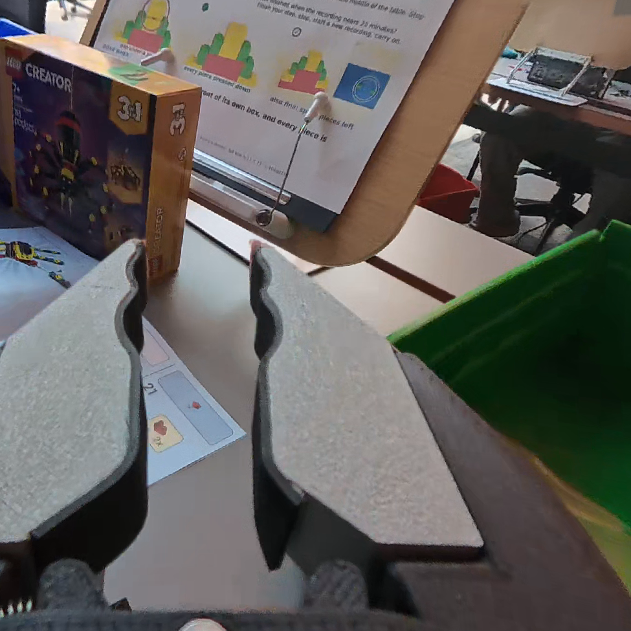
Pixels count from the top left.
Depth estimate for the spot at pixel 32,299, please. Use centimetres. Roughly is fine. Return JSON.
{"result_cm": 30}
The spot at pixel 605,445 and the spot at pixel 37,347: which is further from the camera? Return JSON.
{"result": "spot at pixel 605,445"}
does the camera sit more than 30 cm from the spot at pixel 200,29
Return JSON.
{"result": true}
